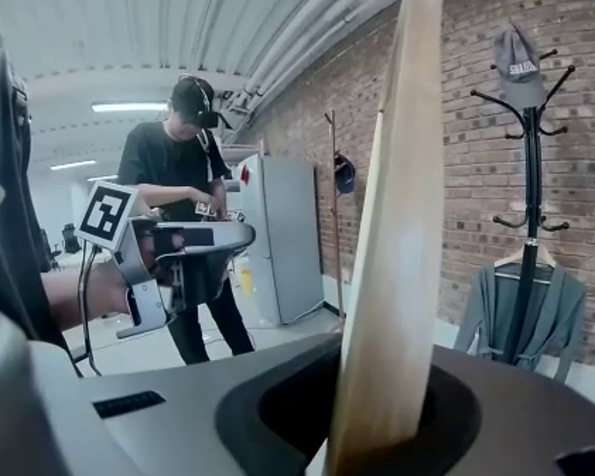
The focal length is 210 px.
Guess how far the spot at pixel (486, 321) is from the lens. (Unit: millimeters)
663 mm
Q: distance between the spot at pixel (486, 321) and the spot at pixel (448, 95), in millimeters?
1179 mm
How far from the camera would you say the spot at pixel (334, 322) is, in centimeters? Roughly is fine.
192 cm
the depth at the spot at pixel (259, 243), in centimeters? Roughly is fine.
192 cm
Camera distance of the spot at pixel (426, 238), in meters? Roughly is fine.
0.06 m
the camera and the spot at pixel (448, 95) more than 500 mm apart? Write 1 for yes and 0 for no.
1
